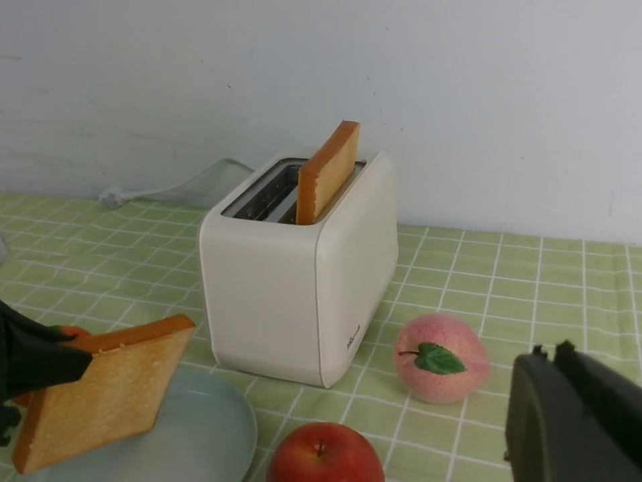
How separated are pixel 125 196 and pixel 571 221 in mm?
673

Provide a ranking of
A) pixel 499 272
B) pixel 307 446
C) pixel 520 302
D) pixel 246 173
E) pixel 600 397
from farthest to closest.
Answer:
pixel 246 173, pixel 499 272, pixel 520 302, pixel 307 446, pixel 600 397

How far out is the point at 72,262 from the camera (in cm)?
81.5

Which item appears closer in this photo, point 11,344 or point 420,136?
point 11,344

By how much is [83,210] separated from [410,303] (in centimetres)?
58.2

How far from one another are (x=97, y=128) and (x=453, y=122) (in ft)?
1.84

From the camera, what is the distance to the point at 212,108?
0.87 m

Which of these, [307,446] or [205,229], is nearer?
[307,446]

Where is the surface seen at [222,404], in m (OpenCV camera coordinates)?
(-0.088, 0.145, 0.538)

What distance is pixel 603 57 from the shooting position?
0.68 meters

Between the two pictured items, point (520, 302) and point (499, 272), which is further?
point (499, 272)

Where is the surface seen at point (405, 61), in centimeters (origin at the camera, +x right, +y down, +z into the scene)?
(10.4, -22.0, 75.3)

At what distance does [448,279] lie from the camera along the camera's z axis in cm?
70.0

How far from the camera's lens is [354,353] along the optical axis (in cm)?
55.2

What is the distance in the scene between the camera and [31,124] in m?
1.02

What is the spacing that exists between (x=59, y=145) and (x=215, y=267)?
649 millimetres

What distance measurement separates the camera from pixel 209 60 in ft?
2.75

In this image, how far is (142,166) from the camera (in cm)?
97.2

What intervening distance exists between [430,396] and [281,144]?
1.545ft

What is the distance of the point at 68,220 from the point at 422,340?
2.145 feet

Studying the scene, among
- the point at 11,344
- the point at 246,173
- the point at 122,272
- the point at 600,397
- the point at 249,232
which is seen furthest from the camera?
the point at 246,173

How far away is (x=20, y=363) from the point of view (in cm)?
34.7

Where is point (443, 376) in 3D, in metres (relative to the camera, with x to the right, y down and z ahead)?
(0.098, 0.109, 0.488)
